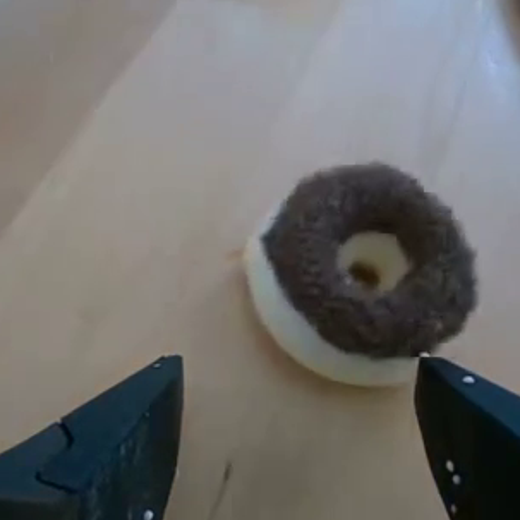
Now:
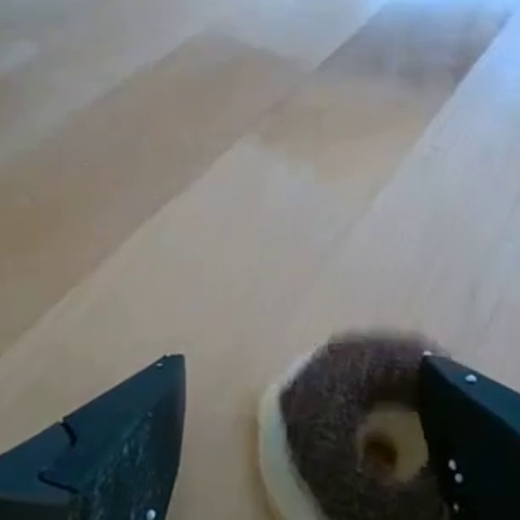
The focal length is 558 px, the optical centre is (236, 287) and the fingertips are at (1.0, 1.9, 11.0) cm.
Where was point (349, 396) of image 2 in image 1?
[327, 228]
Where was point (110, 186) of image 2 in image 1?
[65, 60]
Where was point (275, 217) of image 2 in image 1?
[233, 64]
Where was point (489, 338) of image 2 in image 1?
[451, 144]
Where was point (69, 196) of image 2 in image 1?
[26, 77]
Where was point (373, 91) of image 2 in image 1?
out of view
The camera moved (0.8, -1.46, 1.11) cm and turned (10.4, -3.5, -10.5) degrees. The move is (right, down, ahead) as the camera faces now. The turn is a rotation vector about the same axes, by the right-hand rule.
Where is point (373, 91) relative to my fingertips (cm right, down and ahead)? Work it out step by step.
Same point in image 1: out of view, so can't triangulate
Estimated depth ≈ 21.9 cm
Right of the camera = (x − centre x) × depth ÷ focal length = (373 − 236) × 21.9 ÷ 558 = 5.4 cm
Down from the camera = (y − centre y) × depth ÷ focal length = (91 − 287) × 21.9 ÷ 558 = -7.7 cm
From the fingertips = (right, down, depth) − fingertips = (5.4, -7.7, 21.9) − (1.0, 1.9, 11.0) = (4.4, -9.6, 10.9) cm
Between the fingers? no
